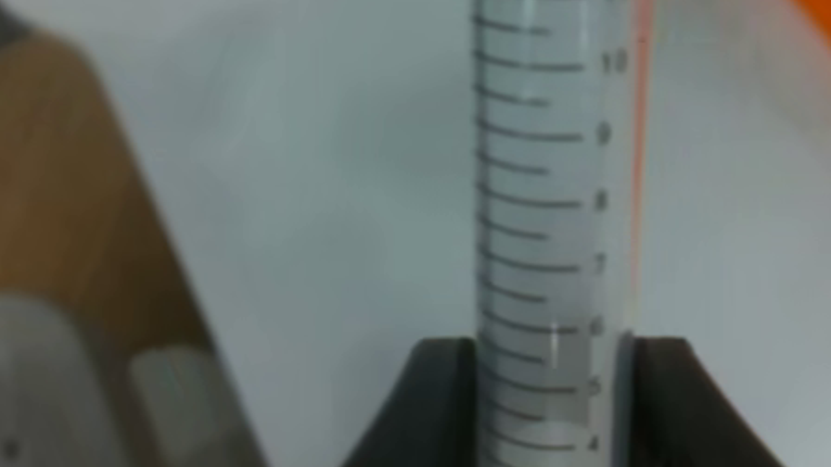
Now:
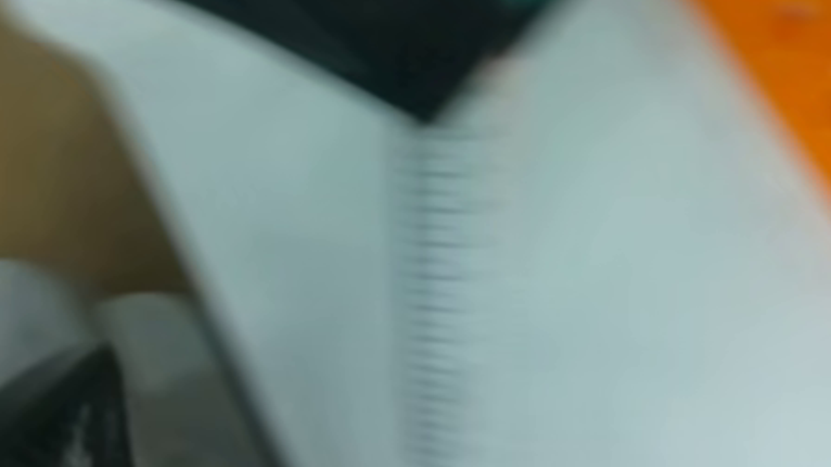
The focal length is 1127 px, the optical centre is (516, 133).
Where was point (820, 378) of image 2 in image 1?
out of view
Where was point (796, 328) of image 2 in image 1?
out of view
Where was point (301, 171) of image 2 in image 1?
[309, 173]
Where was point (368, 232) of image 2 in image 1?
[382, 246]
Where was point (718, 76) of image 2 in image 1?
[813, 65]
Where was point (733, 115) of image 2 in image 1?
out of view
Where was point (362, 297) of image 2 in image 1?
[371, 323]
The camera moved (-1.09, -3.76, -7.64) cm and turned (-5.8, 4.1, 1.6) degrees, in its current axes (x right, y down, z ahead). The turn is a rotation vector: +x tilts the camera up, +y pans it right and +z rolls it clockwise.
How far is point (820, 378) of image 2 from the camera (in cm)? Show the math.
In image 1: out of view, so can't triangulate
Estimated depth ≈ 39.9 cm
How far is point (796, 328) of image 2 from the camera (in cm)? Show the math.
In image 1: out of view, so can't triangulate
Estimated depth ≈ 40.4 cm
